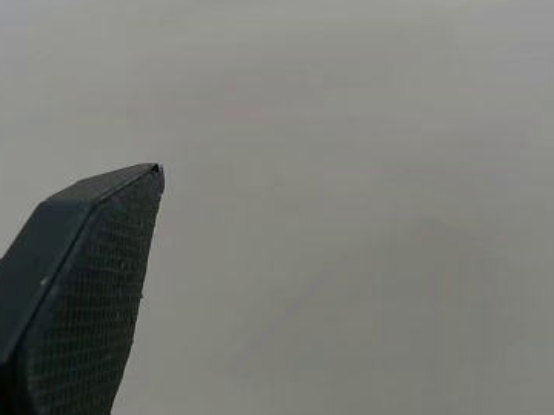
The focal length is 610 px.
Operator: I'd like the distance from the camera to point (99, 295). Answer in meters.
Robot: roughly 0.075 meters
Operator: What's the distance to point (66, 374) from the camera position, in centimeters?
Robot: roughly 6.8 centimeters
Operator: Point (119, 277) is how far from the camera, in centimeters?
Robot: roughly 8.3 centimeters
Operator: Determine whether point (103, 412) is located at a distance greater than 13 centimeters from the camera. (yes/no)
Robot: no
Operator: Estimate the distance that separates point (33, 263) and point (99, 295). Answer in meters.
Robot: roughly 0.010 meters
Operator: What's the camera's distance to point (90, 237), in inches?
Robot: roughly 2.9 inches
